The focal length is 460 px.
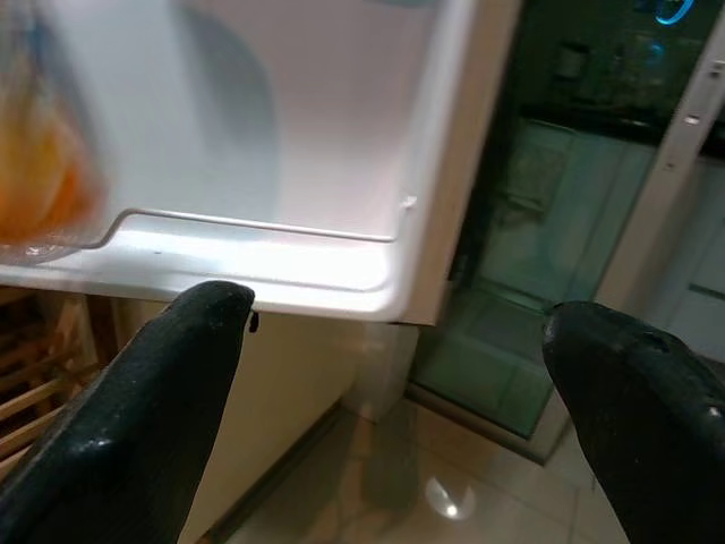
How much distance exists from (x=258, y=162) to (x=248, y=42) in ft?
0.24

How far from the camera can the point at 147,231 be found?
32.6 centimetres

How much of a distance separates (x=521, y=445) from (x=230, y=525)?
24.96 inches

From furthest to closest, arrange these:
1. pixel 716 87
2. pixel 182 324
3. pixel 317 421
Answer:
pixel 317 421 > pixel 716 87 > pixel 182 324

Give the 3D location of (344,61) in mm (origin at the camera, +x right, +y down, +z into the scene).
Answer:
(-10, -128, 284)

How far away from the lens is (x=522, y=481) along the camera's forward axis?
970mm

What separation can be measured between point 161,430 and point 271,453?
2.837 feet

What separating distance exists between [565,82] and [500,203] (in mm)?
266

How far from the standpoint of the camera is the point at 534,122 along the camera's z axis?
91.7 cm

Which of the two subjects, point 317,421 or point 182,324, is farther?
point 317,421

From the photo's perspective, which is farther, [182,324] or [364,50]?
[364,50]

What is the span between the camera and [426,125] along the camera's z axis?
0.27 metres

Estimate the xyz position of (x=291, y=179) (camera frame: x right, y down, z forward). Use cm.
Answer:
(-4.9, -6.1, 31.9)

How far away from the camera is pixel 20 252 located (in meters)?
0.29

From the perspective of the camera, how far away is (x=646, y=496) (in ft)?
0.23

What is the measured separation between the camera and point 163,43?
28.3 cm

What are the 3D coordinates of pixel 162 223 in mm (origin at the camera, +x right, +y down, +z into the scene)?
(-143, -31, 329)

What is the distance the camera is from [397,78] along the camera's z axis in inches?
11.26

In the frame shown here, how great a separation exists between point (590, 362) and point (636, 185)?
0.91 meters

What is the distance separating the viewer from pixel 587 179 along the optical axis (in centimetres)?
89.3

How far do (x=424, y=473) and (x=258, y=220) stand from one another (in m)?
0.82

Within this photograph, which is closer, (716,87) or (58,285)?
(58,285)

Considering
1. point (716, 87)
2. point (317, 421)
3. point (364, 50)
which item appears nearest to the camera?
point (364, 50)
